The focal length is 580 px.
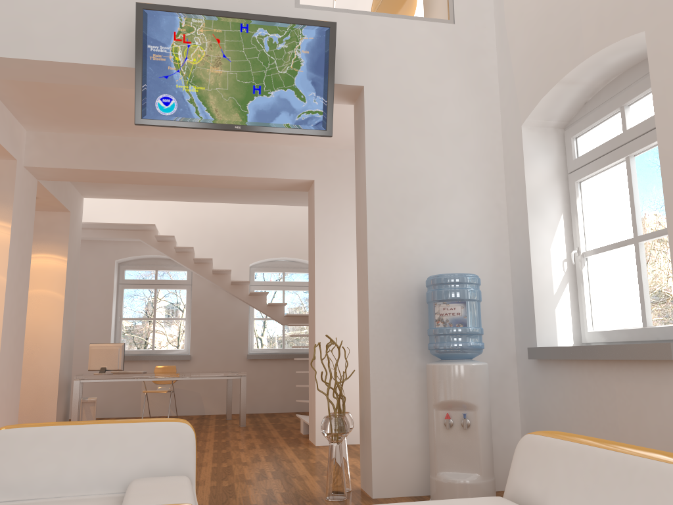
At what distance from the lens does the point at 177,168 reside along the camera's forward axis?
6550 millimetres

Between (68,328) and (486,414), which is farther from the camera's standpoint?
(68,328)

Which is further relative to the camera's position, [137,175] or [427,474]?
[137,175]

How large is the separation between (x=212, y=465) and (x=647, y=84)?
177 inches

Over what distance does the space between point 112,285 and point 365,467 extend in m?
7.15

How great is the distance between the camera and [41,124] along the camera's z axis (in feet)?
20.1

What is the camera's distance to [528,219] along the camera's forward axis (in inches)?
165

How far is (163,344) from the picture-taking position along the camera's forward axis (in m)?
12.0

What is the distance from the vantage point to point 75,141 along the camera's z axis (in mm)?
6388

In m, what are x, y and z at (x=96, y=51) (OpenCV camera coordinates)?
(-1.70, -1.42, 4.12)

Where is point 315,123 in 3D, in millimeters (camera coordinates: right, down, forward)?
(-151, -939, 4258)

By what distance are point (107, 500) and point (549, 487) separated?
1785 millimetres

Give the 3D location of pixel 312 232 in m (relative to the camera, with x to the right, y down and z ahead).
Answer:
(-0.28, -0.24, 6.89)

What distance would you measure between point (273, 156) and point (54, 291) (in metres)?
3.72

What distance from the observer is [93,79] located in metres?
4.32

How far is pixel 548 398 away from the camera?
12.8 feet

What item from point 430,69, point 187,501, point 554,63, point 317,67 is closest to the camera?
point 187,501

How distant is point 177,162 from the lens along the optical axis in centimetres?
657

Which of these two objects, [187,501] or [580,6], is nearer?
[187,501]

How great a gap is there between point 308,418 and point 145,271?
6.24m

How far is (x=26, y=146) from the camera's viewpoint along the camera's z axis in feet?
20.6

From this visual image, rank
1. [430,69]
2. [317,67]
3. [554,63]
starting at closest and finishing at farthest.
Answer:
[554,63], [317,67], [430,69]

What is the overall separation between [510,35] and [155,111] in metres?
2.74
